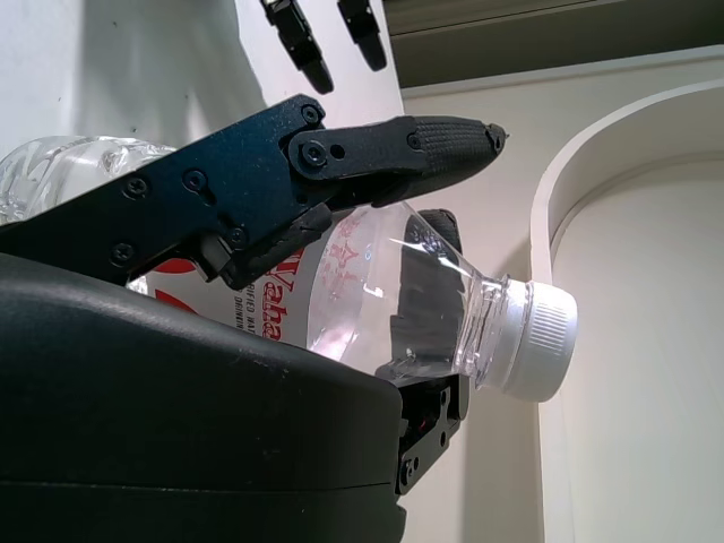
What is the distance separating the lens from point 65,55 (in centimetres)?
23.6

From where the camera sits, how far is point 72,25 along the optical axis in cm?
24.0

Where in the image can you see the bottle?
(373, 284)

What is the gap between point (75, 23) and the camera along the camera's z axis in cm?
24.2

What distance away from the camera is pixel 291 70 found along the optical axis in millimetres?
457

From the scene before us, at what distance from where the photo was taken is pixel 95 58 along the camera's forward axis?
0.827 feet
